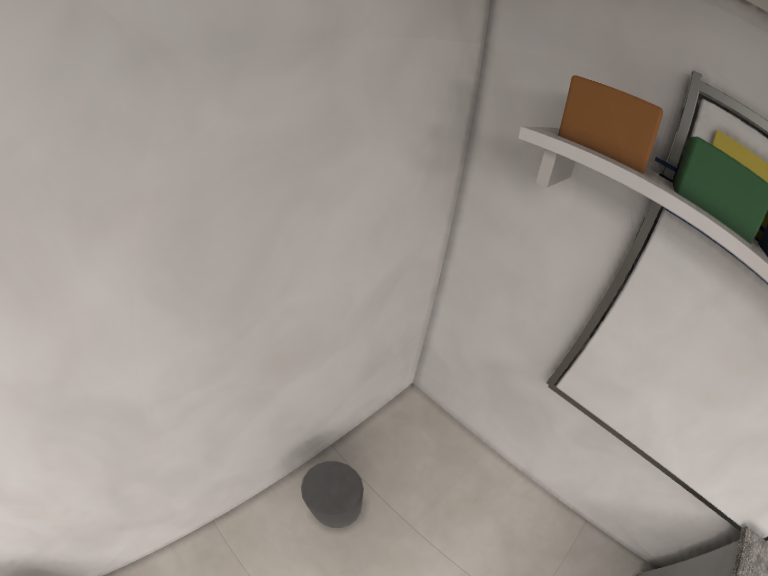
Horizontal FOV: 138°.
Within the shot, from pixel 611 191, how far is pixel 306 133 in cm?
84.2

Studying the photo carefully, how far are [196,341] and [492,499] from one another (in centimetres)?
161.7

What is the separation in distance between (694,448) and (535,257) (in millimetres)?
992

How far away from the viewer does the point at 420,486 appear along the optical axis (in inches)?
57.16

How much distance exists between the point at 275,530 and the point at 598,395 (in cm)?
156.7

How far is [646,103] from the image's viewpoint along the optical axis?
1.353ft

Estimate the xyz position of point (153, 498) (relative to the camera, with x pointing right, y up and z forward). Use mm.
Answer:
(-861, -786, 784)

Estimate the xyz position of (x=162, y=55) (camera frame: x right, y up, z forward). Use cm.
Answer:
(-35.4, 37.1, 32.4)

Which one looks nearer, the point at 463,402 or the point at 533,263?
the point at 533,263

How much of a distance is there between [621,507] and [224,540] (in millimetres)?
2002

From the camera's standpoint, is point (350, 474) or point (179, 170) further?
point (350, 474)

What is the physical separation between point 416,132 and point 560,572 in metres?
2.118

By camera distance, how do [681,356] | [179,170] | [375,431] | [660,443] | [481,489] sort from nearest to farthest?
[179,170]
[681,356]
[660,443]
[481,489]
[375,431]

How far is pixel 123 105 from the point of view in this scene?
0.326m

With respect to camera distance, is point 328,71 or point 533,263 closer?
point 328,71

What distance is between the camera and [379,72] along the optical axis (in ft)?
2.093

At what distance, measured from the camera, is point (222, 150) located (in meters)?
0.505

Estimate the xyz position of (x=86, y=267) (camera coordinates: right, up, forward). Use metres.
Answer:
(-0.543, 0.037, 0.401)

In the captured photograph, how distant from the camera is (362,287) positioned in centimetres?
105.4

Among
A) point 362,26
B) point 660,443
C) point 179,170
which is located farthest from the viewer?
point 660,443

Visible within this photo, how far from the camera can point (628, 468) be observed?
95.9cm

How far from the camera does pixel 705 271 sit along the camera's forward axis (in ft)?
1.802

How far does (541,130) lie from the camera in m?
0.609
